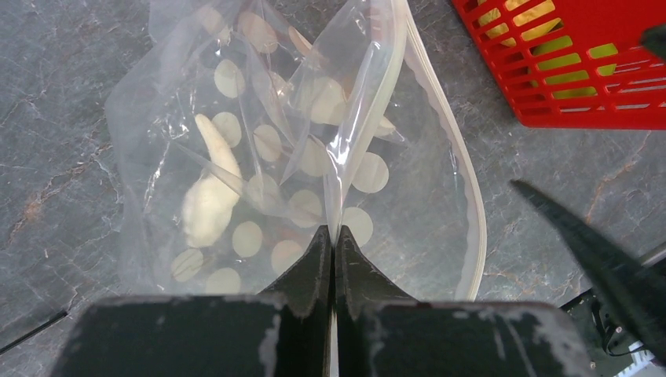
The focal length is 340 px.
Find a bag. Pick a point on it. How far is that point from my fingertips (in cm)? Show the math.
Where the fingertips would meet: pixel (333, 232), depth ~ 14.9 cm
Bag: pixel (283, 135), depth ~ 29.1 cm
Ahead = object depth - fingertip depth = 29.1 - 14.9 = 14.2 cm
Right of the fingertips ~ -4.5 cm
Down from the fingertips ~ -6.5 cm
Straight-line distance = sqrt(ahead**2 + right**2 + down**2) = sqrt(14.2**2 + (-4.5)**2 + (-6.5)**2) = 16.3 cm
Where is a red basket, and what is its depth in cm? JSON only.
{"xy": [623, 104], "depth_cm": 24.6}
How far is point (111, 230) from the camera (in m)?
0.285
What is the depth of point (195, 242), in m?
0.291
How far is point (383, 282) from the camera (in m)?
0.086
